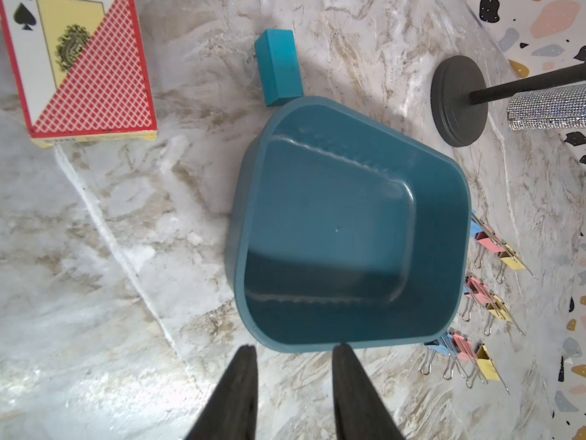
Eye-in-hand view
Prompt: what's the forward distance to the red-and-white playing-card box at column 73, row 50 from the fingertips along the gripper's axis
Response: 4.7 in

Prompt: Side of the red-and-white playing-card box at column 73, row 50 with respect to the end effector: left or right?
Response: Left

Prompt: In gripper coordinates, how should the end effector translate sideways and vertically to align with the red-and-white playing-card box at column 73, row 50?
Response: 5.0 in left, 3.4 in up

